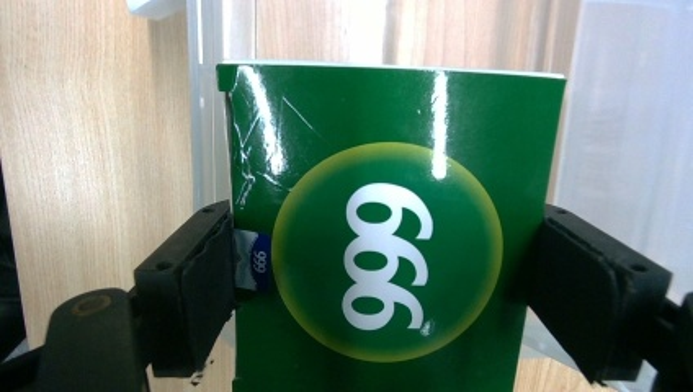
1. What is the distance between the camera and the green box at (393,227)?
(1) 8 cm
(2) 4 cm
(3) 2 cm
1
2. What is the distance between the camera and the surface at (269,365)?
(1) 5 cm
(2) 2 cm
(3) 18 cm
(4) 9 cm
4
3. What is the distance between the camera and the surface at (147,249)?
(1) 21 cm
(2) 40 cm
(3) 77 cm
1
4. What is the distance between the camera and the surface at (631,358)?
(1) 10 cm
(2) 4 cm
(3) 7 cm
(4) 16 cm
3
